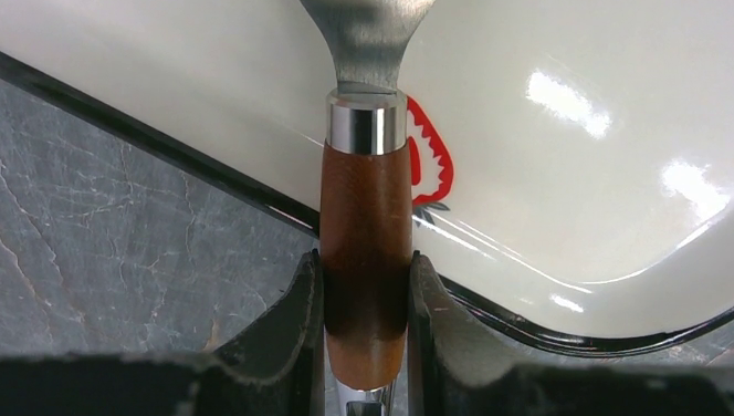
How far does the camera sit from the surface at 255,360? Answer in inches.
=> Around 2.9 inches
how far away is the surface at 568,72 from the camera in this shot
Answer in inches.
=> Around 4.7 inches
Depth check: which is nearer the camera, the surface at 14,10 or the surface at 711,1?
=> The surface at 711,1
how far away is the surface at 188,3 from the camera in this shot
Answer in inches.
=> Around 5.0 inches
What is the Euclidean distance between the surface at 568,72 and the surface at 573,160? Answer in inches.
=> Around 1.0 inches
How far away does the surface at 373,325 sit from the point where this was shot? Answer in inches.
=> Around 5.3 inches
Compute the depth of the surface at 573,160 in camera coordinates. Answer in inches.
=> Around 5.3 inches
